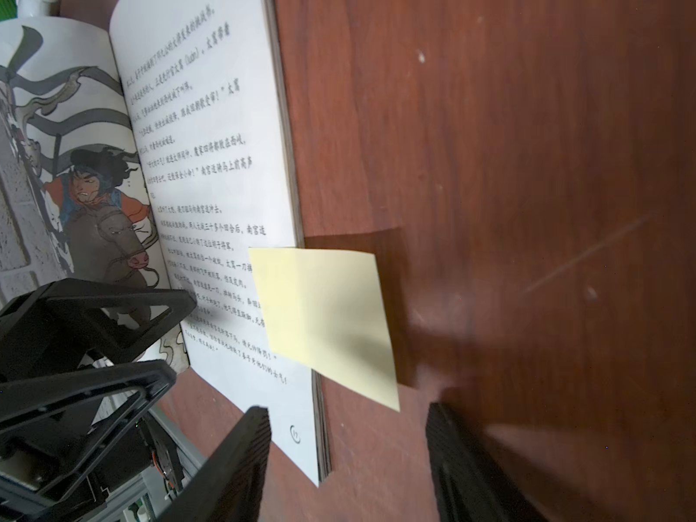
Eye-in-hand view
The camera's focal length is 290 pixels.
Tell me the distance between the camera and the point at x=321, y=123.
9.6 cm
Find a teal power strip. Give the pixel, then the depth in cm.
Not in the image
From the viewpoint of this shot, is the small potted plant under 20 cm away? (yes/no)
No small potted plant visible
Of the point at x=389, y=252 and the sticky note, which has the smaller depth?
The point at x=389, y=252
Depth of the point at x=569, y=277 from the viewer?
6.3 cm
